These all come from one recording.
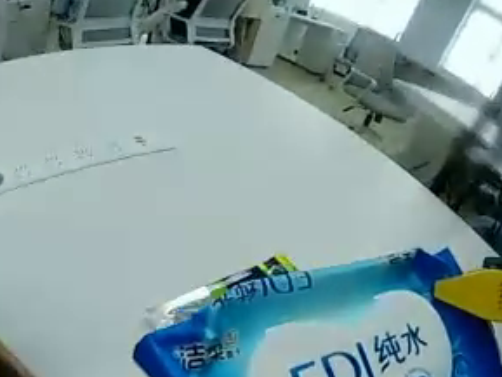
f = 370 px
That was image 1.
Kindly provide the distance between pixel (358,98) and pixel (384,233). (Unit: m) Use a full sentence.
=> The vector from pixel (358,98) to pixel (384,233) has a length of 2.38m.
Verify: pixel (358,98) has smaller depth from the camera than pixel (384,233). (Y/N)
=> N.
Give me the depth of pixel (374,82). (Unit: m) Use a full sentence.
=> The distance from the camera to pixel (374,82) is 2.49m.
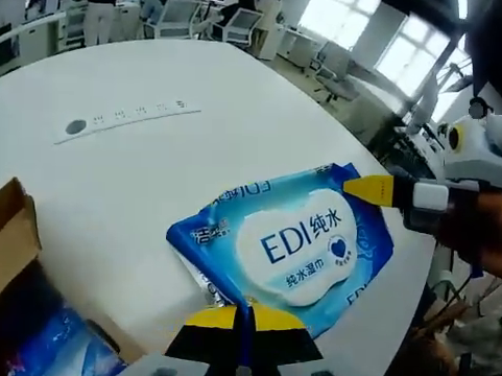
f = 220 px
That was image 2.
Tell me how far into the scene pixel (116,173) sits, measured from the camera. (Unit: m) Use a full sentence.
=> The depth of pixel (116,173) is 0.26m.
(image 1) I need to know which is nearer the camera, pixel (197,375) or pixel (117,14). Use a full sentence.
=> Checking pixel (197,375) against pixel (117,14), the one with less depth is pixel (197,375).
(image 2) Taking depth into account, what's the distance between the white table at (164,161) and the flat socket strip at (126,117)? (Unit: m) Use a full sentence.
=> distance from the white table at (164,161) to the flat socket strip at (126,117) is roughly 0.14m
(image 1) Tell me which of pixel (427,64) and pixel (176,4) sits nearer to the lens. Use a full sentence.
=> Of pixel (176,4) and pixel (427,64), the one nearer the lens is pixel (176,4).
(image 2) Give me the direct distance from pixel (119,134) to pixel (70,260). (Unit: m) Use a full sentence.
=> The straight-line distance between pixel (119,134) and pixel (70,260) is 0.22m.
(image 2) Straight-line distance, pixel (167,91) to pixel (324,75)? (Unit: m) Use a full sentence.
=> The distance from pixel (167,91) to pixel (324,75) is 2.42m.
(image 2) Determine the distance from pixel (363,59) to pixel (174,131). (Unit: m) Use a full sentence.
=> The straight-line distance between pixel (363,59) and pixel (174,131) is 4.40m.
